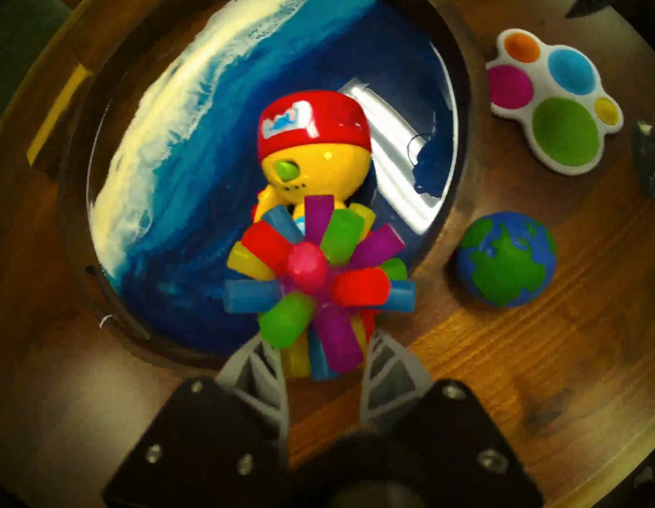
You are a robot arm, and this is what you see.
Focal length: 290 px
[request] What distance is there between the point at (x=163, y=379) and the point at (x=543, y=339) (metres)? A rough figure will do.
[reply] Roughly 0.35 m.
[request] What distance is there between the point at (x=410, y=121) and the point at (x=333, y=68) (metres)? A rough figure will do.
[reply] Roughly 0.09 m.
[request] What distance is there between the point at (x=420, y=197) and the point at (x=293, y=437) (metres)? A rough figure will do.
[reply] Roughly 0.23 m.
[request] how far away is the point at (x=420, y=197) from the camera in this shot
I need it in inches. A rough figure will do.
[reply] Somewhere near 9 in.
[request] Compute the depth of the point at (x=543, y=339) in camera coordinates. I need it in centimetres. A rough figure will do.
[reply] That's 20 cm.
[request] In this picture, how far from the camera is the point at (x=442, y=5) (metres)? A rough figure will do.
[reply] Maybe 0.18 m.
